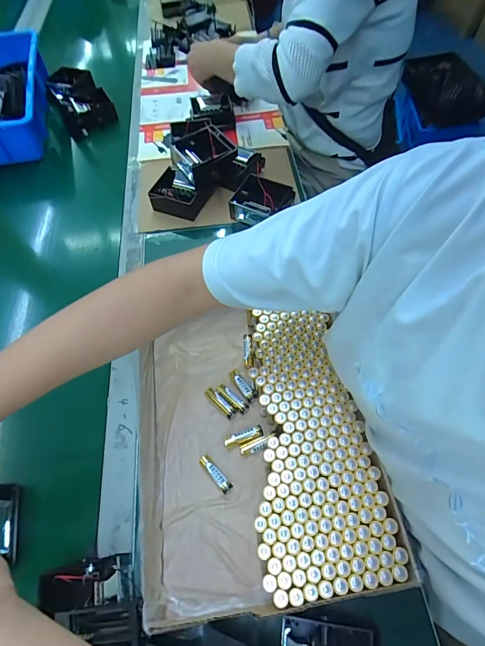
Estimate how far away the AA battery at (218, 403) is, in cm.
47.4
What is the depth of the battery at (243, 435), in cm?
45.0
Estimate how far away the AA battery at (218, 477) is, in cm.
42.9
